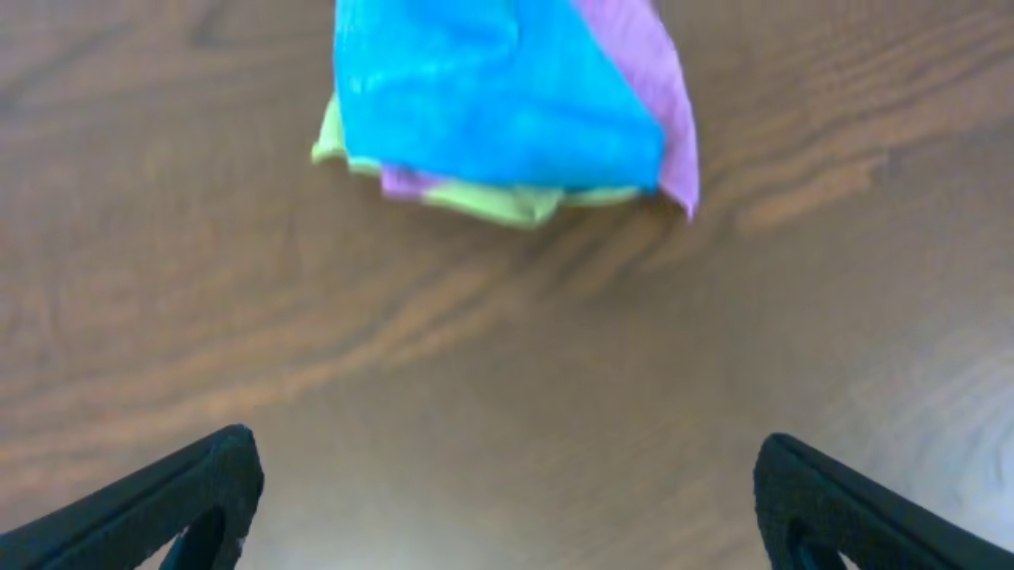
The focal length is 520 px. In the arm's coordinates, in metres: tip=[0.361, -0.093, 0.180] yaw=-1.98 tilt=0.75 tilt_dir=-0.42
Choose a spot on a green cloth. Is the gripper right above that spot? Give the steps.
Green cloth: at (507, 201)
Going straight down, the gripper lands at: (501, 459)
Error right in the image ≈ 0.003 m
Error up in the image ≈ 0.144 m
Image right, in the arm's axes = (cos(yaw), sin(yaw)) = (cos(-1.98), sin(-1.98)) = (-0.398, -0.917)
Image up, in the arm's axes = (-sin(yaw), cos(yaw)) = (0.917, -0.398)
Move = error right * image right + error up * image up = 0.003 * (-0.398, -0.917) + 0.144 * (0.917, -0.398) = (0.131, -0.060) m
Goal = tip + move = (0.361, -0.093) + (0.131, -0.060) = (0.492, -0.153) m
Length of the move = sqrt(0.131^2 + (-0.060)^2) = 0.144 m
Lined up (within 0.02 m)? 0.144 >= 0.02, so no
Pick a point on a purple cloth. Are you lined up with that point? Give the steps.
Purple cloth: at (674, 110)
Going straight down, the gripper lands at: (501, 459)
Error right in the image ≈ 0.099 m
Error up in the image ≈ 0.191 m
Image right, in the arm's axes = (cos(yaw), sin(yaw)) = (cos(-1.98), sin(-1.98)) = (-0.398, -0.917)
Image up, in the arm's axes = (-sin(yaw), cos(yaw)) = (0.917, -0.398)
Move = error right * image right + error up * image up = 0.099 * (-0.398, -0.917) + 0.191 * (0.917, -0.398) = (0.136, -0.167) m
Goal = tip + move = (0.361, -0.093) + (0.136, -0.167) = (0.497, -0.260) m
Length of the move = sqrt(0.136^2 + (-0.167)^2) = 0.215 m
Lined up (within 0.02 m)? 0.215 >= 0.02, so no
